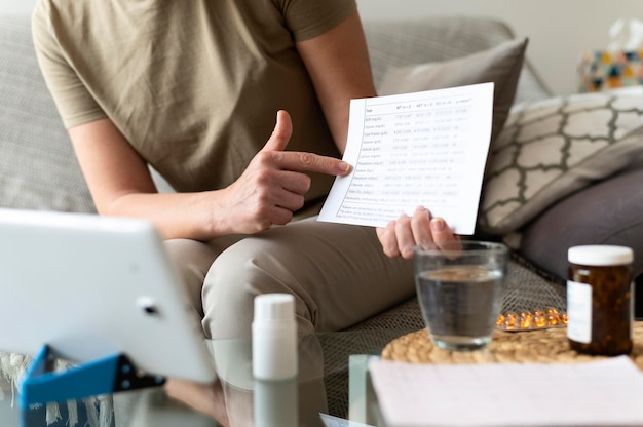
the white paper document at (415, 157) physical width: 0.19 meters.
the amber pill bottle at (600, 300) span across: 0.07 meters.
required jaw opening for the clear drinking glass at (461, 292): 0.09 meters.
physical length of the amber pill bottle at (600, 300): 0.11 meters.
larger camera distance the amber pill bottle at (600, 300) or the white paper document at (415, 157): The white paper document.
